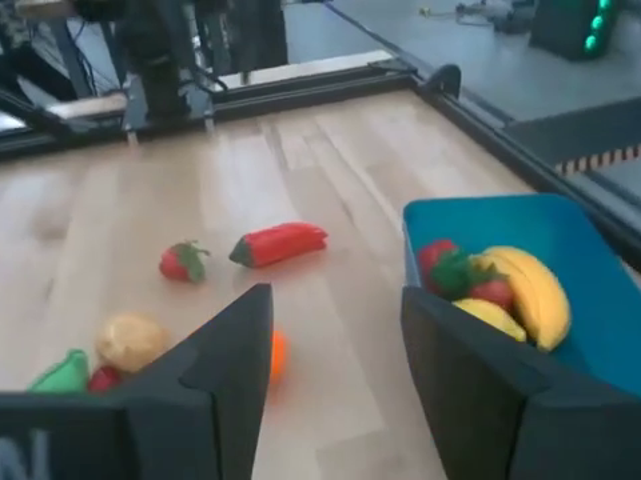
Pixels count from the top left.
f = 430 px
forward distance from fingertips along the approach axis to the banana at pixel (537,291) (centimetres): 17.3
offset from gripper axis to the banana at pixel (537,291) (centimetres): right: 15.6, down: 8.6
